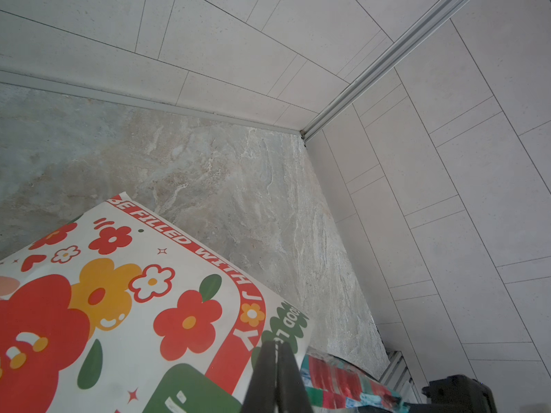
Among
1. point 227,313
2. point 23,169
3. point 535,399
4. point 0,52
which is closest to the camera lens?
point 227,313

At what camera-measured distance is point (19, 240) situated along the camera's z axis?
0.902ft

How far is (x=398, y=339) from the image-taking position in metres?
0.685

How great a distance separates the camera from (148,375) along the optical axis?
14.8 cm

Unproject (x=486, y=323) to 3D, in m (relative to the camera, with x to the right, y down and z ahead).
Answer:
(0.505, 0.262, 0.542)

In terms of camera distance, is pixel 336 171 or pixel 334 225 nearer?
pixel 334 225

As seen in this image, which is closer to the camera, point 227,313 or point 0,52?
point 227,313

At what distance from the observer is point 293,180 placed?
0.684 meters

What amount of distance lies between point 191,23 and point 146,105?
0.165 m

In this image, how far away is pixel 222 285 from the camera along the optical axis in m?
0.195

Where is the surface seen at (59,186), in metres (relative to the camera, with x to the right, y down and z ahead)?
(-0.306, -0.027, 0.323)

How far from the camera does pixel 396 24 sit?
573 millimetres

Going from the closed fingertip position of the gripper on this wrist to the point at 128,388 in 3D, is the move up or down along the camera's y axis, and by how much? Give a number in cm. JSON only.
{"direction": "down", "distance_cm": 5.5}

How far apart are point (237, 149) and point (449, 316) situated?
0.683 metres

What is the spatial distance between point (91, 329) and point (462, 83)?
0.773m

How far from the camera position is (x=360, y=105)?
2.376 feet

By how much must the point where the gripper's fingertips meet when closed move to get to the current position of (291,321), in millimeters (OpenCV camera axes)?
(14, 28, 84)

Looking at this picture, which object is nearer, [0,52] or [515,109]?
[0,52]

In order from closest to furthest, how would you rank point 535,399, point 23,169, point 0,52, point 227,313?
point 227,313
point 23,169
point 0,52
point 535,399

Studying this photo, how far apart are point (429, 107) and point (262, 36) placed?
0.442 meters

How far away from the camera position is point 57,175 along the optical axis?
1.072 feet

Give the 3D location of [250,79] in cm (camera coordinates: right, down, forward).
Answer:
(-6.0, -27.8, 55.9)

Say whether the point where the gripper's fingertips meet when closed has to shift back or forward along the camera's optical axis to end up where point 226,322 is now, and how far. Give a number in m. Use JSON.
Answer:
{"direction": "forward", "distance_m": 0.080}

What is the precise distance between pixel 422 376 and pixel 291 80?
2.809ft

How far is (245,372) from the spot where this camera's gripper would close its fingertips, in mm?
79

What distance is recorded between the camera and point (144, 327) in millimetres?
165

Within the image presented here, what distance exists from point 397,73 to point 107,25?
2.150 feet
